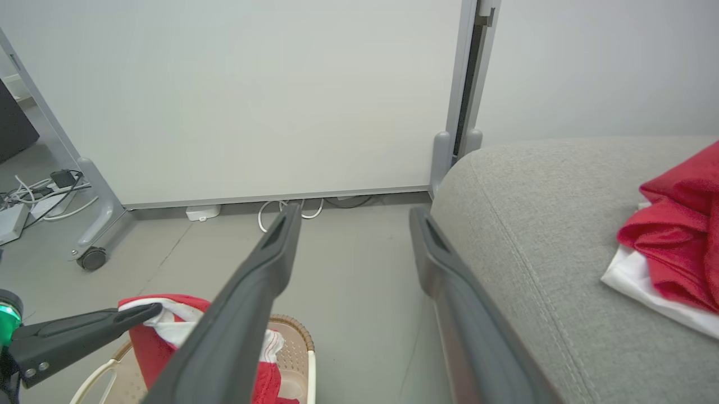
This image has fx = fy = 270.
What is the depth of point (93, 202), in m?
0.978
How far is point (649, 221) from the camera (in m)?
0.197
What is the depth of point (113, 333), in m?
0.179
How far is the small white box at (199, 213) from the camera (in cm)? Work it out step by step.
Actual size ≈ 9.7 cm
Edge pixels: (187, 214), (219, 212)
Apparent size = √((219 - 187)² + (214 - 212)²) = 32 px
Distance = focal length · actual size / apparent size = 270 · 9.7 / 32 = 81.8 cm
